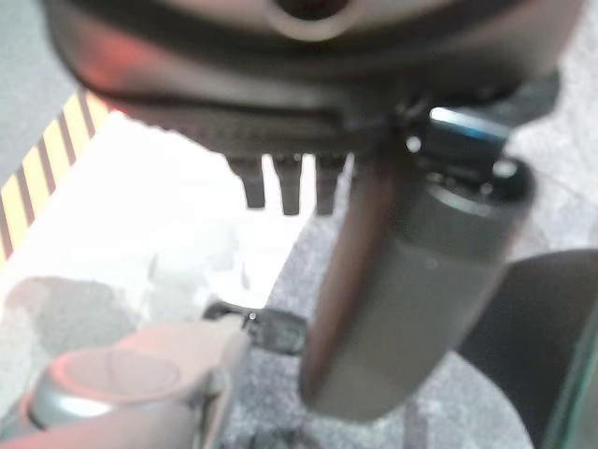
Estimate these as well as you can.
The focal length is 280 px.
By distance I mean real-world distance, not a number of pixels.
distance the point at x=543, y=264 and the point at x=184, y=391 -> Roughly 0.326 meters in a straight line.
If you measured straight from the point at x=310, y=346 to the point at x=383, y=297 with a ruler, what would you get? -> Straight line: 0.042 meters.
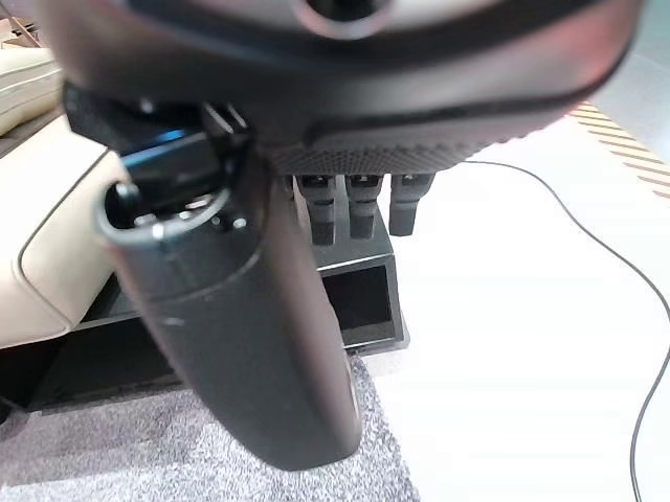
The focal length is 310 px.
distance the point at x=449, y=397 and the point at x=76, y=391 -> Roughly 0.585 meters in a straight line.
If you measured straight from the point at x=163, y=429 to the point at x=38, y=447 with a ruler, what would you get? -> Straight line: 0.234 meters.
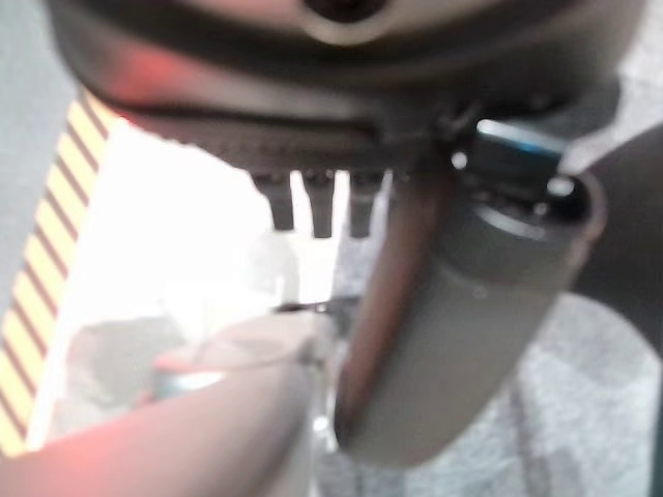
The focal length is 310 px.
distance the point at x=611, y=427 and the point at x=294, y=63 -> Roughly 0.723 meters in a straight line.
If you measured straight from the point at x=494, y=123 to the point at x=425, y=480 with a ruler, what would you get? -> Straight line: 0.570 meters.
